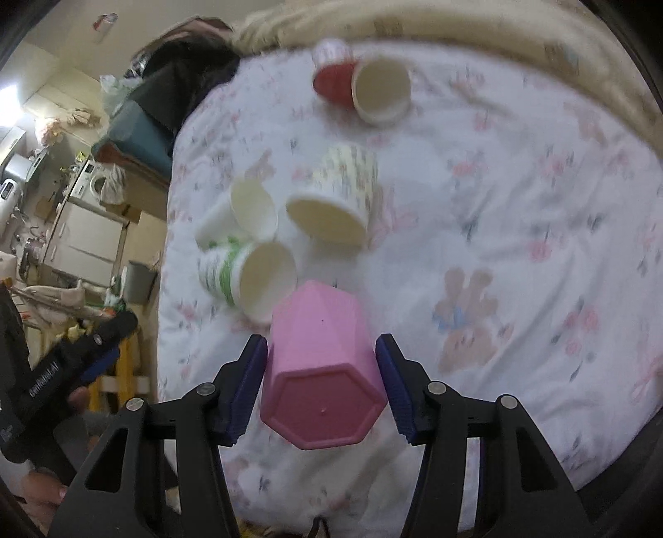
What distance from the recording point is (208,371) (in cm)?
25.1

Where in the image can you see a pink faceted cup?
[321, 368]

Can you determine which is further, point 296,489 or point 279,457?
point 279,457

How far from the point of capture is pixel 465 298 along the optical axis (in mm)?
166

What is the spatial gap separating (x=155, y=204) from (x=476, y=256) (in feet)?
3.39

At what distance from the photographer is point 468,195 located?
187mm

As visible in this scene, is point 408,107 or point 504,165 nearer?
point 504,165

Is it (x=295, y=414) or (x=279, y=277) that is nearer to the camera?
(x=295, y=414)

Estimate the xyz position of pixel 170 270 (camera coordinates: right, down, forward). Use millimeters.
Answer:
(-224, -8, 334)

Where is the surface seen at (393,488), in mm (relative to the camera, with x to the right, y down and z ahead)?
(52, 152, 129)

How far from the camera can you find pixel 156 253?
1.46 metres

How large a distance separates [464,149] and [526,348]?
0.19m

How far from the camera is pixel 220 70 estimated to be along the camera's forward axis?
2.255 feet

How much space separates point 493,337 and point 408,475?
0.372 feet

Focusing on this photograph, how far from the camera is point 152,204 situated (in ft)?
2.64

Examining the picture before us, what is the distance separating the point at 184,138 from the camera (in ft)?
1.59

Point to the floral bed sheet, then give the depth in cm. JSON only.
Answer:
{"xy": [518, 215], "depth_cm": 16.0}

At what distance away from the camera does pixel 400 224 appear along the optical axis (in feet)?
0.68

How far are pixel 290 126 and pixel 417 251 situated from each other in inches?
10.85
